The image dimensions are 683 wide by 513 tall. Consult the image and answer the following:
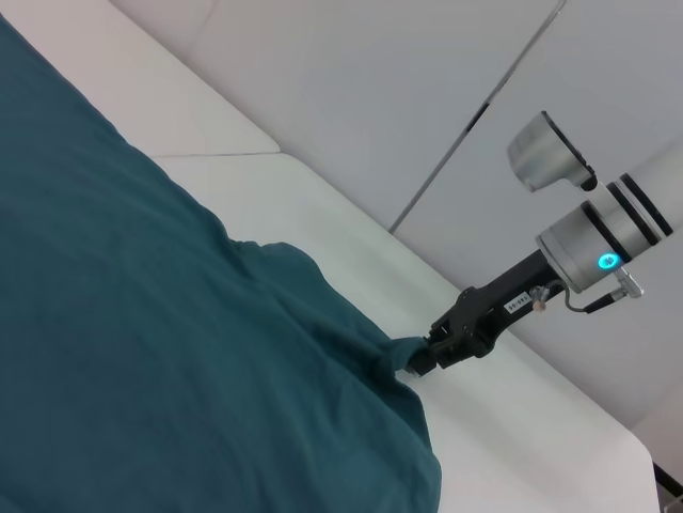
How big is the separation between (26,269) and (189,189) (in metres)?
0.23

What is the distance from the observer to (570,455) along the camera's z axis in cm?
58.7

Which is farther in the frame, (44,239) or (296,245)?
(296,245)

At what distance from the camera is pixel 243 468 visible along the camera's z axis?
33.7 centimetres

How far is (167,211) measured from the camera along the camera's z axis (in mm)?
500

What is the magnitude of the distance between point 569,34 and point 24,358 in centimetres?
59.8

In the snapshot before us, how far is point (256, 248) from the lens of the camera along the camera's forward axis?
1.729 ft

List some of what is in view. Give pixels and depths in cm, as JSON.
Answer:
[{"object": "small white label", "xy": [514, 304], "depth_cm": 46.5}]

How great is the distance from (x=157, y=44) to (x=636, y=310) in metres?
0.67

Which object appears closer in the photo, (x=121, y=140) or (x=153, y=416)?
(x=153, y=416)

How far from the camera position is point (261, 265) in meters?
0.51

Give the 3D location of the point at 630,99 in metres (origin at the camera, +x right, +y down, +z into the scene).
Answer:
(0.298, -0.161, 0.662)

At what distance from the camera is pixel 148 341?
1.213 feet

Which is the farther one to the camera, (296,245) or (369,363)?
(296,245)

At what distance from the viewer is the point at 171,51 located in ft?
2.87

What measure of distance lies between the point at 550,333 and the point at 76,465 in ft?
1.90

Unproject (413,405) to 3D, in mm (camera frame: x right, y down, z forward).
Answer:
(57, 106, 471)

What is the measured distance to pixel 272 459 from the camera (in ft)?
1.16
